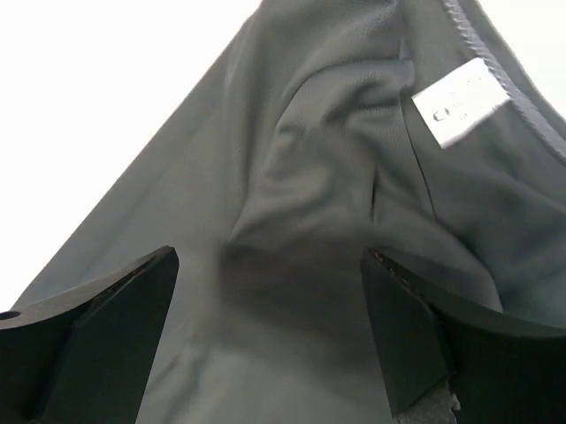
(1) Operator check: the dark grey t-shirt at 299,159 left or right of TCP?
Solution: right
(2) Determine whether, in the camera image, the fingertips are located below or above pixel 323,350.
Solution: above
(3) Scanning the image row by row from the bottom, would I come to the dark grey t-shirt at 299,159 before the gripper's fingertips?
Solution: no
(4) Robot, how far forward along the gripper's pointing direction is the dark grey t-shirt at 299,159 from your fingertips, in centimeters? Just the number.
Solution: 4.4
